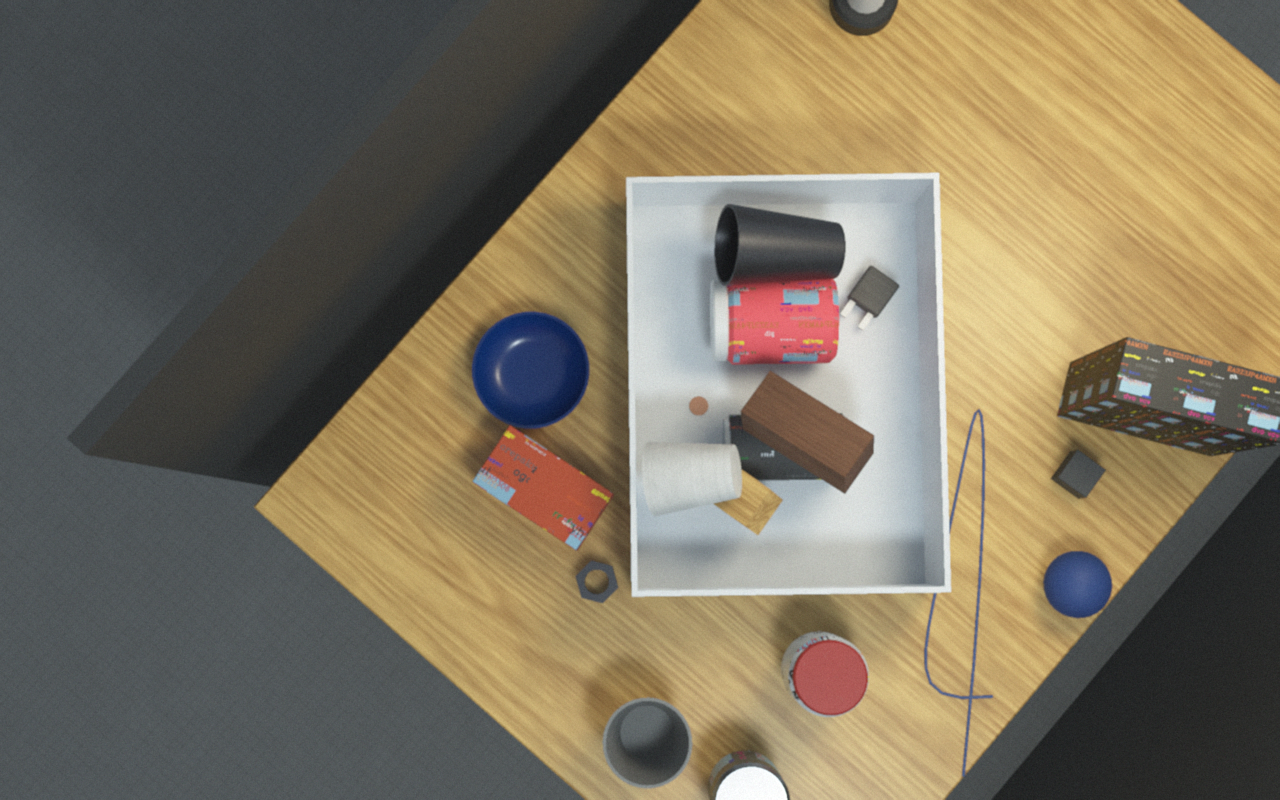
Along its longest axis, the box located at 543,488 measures 0.12 m.
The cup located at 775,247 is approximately 0.06 m in width.
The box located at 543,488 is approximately 0.07 m in width.
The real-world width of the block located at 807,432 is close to 0.06 m.
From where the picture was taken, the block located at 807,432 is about 1.66 m away.
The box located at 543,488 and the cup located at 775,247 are 0.32 m apart.
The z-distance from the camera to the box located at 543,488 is 1.71 m.
